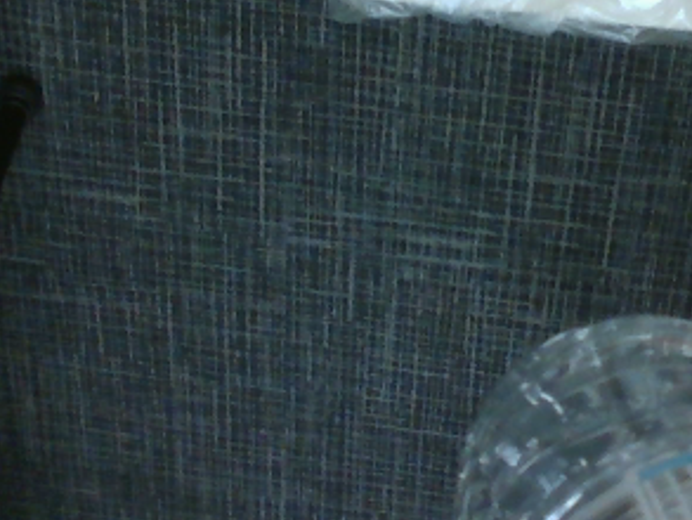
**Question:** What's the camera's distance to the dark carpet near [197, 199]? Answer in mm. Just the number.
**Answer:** 1023

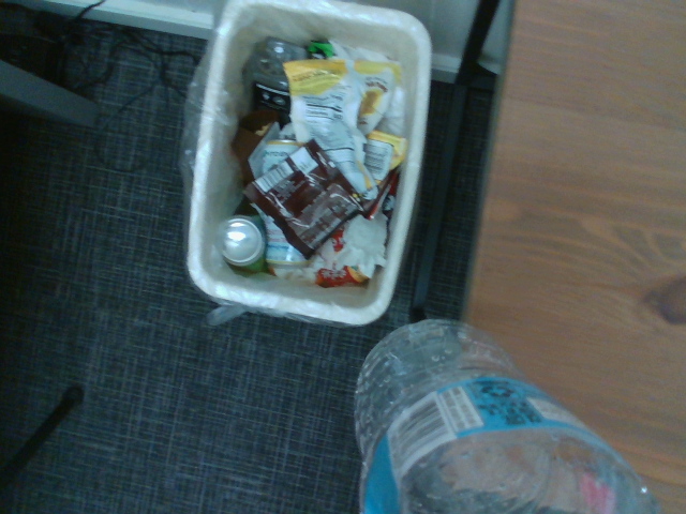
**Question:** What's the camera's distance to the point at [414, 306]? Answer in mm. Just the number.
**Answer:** 1004

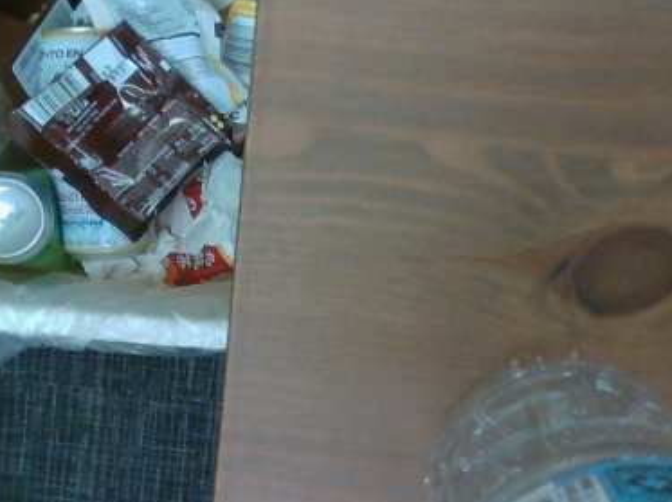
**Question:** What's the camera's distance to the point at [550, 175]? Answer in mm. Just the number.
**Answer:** 259

